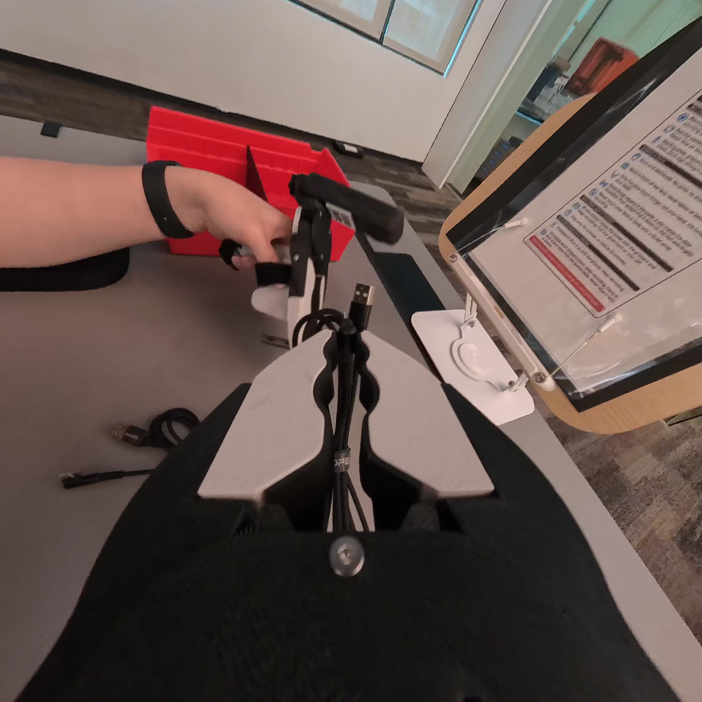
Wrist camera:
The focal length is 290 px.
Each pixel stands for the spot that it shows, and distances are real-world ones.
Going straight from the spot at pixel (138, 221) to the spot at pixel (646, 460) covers 2.502 meters.
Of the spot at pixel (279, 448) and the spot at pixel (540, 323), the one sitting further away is the spot at pixel (540, 323).
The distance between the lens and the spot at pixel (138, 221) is 0.290 meters.
